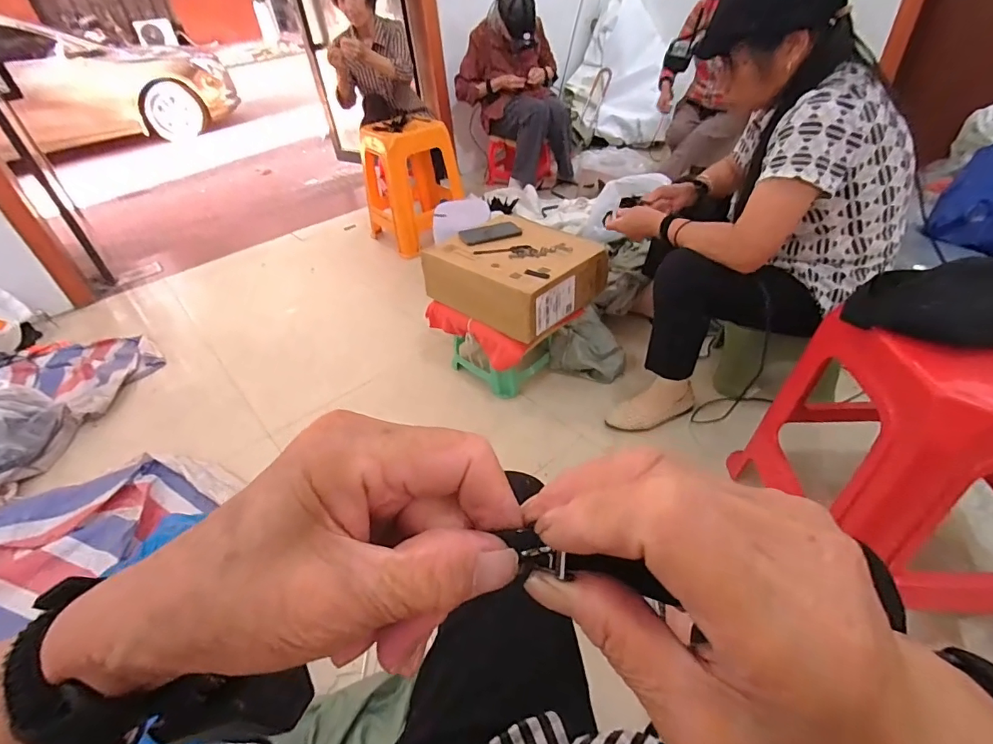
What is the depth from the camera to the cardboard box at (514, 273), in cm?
127.4
